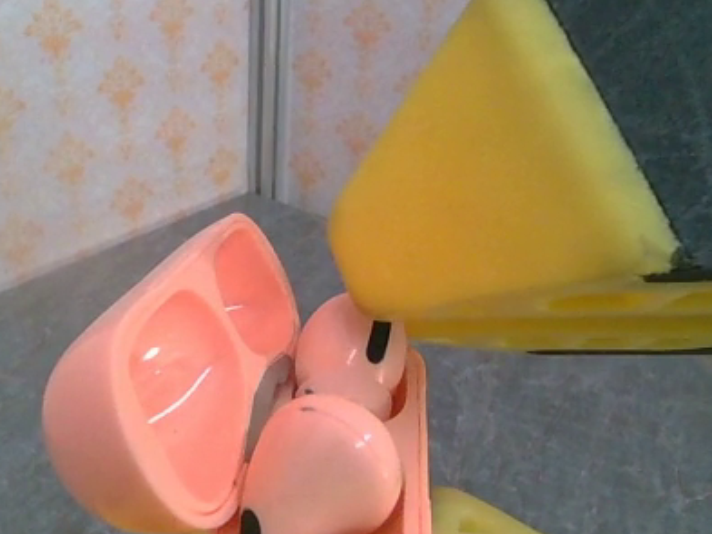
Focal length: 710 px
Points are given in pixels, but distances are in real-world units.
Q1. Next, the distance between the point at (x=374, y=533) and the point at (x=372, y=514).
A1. 4mm

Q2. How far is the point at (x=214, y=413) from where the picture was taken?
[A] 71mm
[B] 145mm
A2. [A] 71mm

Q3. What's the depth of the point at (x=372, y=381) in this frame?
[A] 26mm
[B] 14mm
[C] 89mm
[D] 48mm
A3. [C] 89mm

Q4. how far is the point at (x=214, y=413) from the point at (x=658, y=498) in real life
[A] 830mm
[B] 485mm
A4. [B] 485mm

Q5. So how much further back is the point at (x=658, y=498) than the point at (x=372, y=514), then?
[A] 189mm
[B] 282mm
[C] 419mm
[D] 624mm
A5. [C] 419mm

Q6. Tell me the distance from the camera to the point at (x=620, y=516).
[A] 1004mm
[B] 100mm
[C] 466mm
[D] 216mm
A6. [C] 466mm

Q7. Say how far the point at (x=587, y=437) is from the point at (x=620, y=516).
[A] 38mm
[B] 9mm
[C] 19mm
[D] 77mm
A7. [D] 77mm

